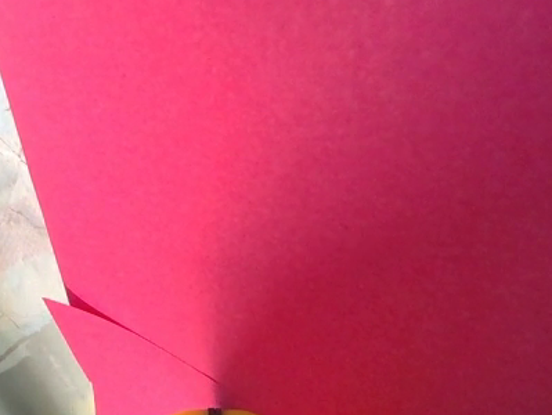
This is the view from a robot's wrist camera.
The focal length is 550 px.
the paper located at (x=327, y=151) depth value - 57 mm
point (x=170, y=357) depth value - 96 mm
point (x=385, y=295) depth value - 59 mm
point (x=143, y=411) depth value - 114 mm
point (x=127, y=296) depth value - 97 mm
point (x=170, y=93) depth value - 68 mm
